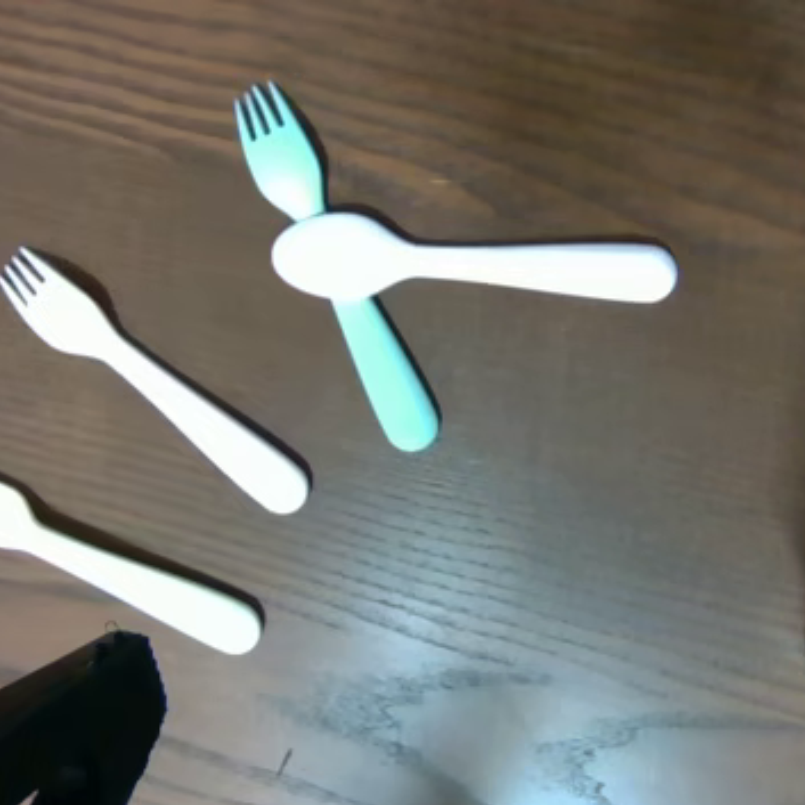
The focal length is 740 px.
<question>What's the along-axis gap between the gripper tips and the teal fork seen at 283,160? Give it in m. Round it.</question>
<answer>0.23 meters</answer>
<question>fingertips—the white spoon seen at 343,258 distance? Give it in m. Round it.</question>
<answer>0.23 meters</answer>
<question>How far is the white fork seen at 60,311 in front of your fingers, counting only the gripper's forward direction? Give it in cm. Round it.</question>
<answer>22 centimeters</answer>
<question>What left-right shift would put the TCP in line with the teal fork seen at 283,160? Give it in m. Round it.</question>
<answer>0.08 meters left</answer>
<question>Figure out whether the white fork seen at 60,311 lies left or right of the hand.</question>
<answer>left</answer>
